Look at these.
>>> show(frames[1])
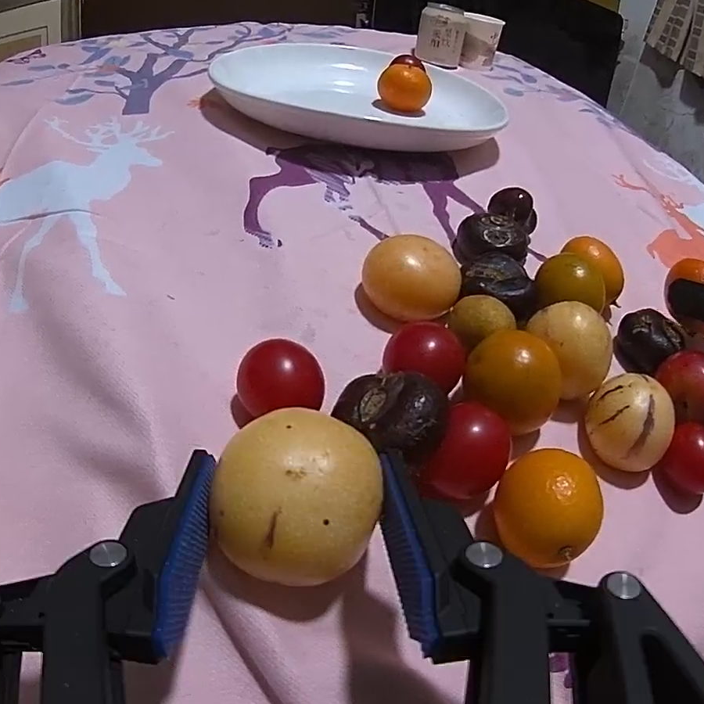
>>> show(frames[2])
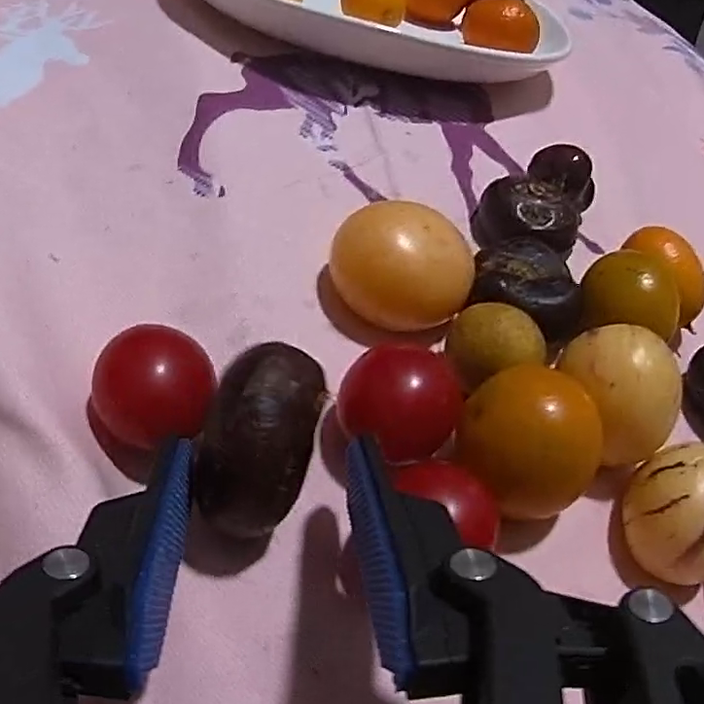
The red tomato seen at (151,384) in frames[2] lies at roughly 0.127 m from the camera.
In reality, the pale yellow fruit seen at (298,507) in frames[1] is 0.038 m wide.
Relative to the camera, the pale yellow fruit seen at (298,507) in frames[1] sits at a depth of 0.096 m.
